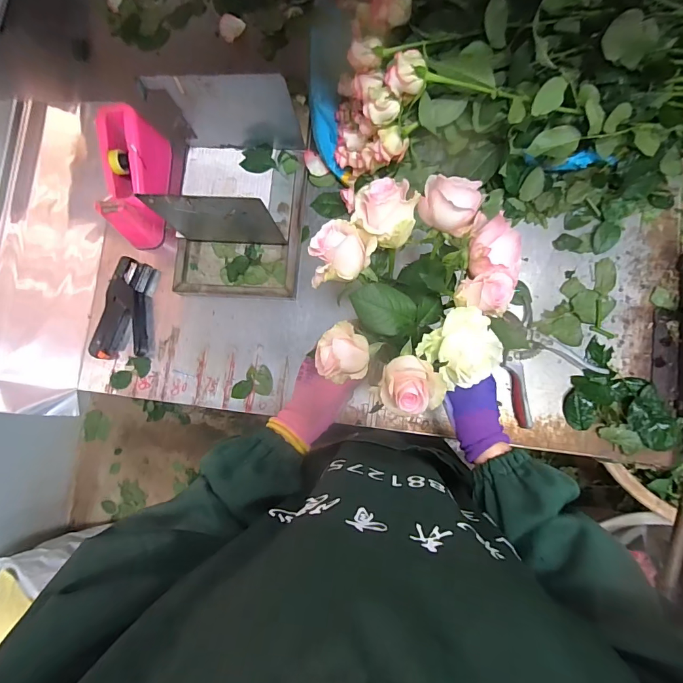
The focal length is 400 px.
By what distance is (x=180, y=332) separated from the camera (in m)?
0.684

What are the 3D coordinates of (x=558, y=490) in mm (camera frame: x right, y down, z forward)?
(203, 140, 377)

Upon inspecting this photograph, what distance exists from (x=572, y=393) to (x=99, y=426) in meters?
1.493

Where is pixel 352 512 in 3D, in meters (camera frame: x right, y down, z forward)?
(0.008, 0.120, 0.282)

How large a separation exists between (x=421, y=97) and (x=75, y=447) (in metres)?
1.516

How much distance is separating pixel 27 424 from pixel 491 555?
1444 mm

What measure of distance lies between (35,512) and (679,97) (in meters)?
1.877

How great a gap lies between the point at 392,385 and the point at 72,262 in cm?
65.0

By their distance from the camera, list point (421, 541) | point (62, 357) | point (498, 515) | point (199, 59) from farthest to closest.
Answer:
1. point (199, 59)
2. point (62, 357)
3. point (498, 515)
4. point (421, 541)

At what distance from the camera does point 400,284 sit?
1.518 feet

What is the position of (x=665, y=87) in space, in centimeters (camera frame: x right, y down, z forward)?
(44.1, -34.6, 54.9)

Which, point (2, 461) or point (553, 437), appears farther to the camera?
point (2, 461)

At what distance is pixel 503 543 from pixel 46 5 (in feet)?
4.342

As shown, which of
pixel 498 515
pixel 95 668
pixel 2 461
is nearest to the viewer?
pixel 95 668

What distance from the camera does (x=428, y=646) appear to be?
188 mm

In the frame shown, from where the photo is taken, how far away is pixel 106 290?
0.689 metres

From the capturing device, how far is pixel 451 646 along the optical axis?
0.190 metres

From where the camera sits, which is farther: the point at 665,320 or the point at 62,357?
the point at 62,357

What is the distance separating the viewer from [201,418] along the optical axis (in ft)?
4.614

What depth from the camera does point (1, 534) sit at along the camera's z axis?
3.868 feet

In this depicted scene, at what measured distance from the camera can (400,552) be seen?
0.245 metres

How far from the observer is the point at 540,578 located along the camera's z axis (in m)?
0.358

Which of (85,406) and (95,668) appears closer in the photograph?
(95,668)
